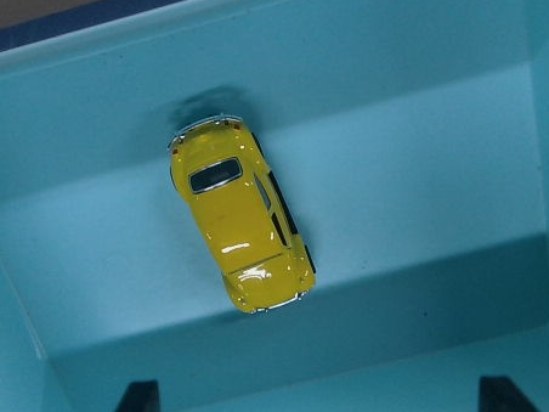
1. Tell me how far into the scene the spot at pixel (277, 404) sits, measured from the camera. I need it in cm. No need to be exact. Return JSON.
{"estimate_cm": 34}
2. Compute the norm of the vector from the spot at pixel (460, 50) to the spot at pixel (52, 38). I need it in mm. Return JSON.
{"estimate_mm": 201}
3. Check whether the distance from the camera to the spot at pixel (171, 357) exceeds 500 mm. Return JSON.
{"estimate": false}
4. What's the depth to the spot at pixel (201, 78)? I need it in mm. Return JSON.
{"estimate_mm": 279}
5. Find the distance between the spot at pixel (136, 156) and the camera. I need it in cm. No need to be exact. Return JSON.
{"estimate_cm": 29}
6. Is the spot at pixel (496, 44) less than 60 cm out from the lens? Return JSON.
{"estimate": true}
